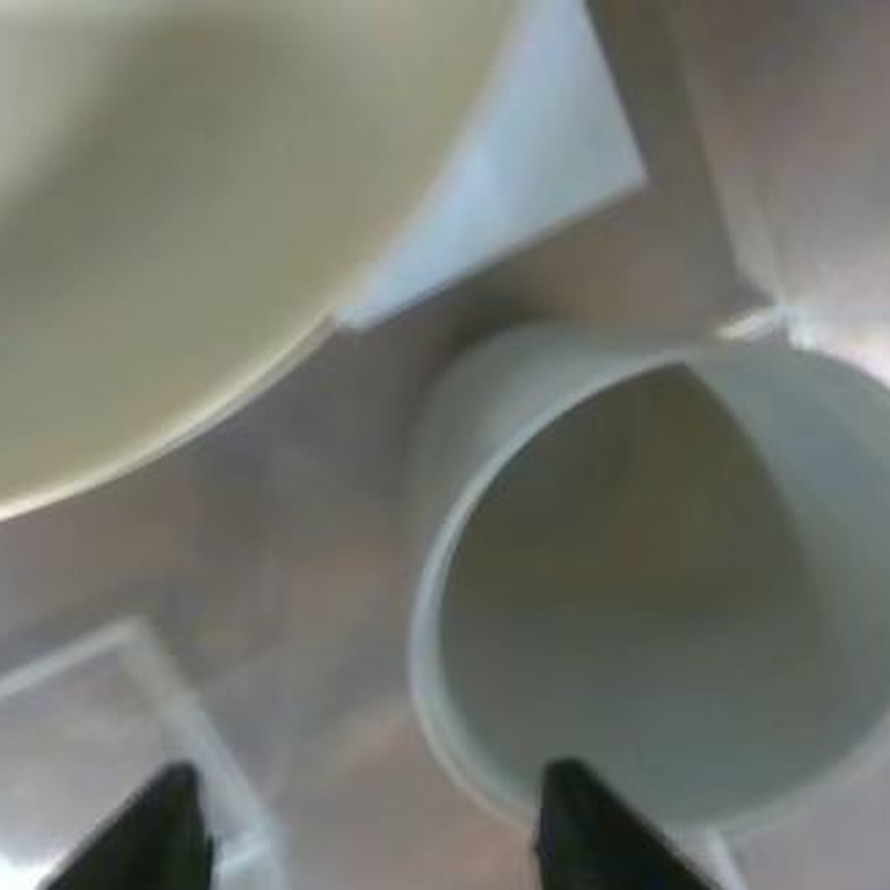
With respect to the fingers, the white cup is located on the right.
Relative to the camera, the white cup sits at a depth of 19.8 centimetres.
